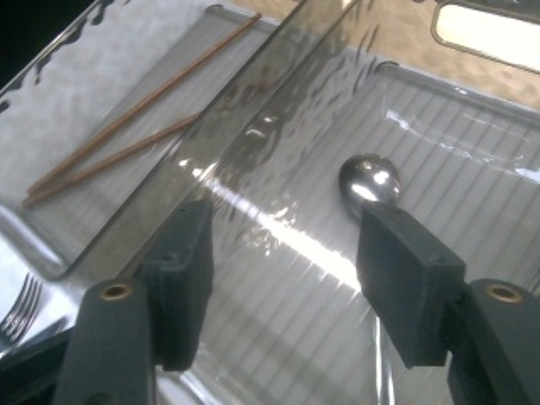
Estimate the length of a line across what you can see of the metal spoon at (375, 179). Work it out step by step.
Physical size ≈ 3.7 cm
Edges: (341, 196), (395, 170)
Apparent size = √((395 − 341)² + (196 − 170)²) = 60 px
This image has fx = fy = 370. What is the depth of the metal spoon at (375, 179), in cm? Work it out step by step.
Depth = focal length × physical size / apparent size = 370 × 3.7 / 60 = 22.8 cm
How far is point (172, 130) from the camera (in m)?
0.297
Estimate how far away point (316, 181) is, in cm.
24.9
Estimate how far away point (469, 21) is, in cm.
21.3
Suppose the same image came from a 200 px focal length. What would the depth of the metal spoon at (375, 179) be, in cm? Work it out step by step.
Depth = focal length × physical size / apparent size = 200 × 3.7 / 60 = 12.3 cm
